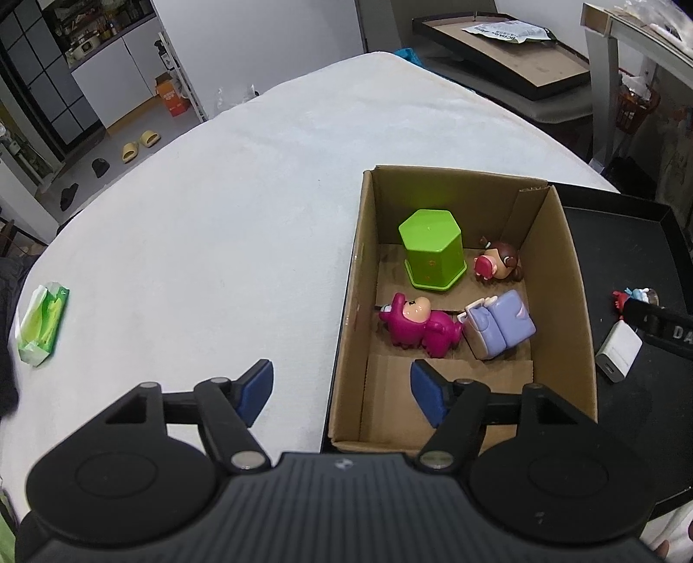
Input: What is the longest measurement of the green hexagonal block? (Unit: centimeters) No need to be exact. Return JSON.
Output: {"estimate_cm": 7}
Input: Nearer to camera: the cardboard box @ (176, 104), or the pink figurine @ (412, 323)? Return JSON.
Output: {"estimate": "pink figurine"}
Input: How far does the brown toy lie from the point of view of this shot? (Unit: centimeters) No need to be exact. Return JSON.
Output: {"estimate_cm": 26}
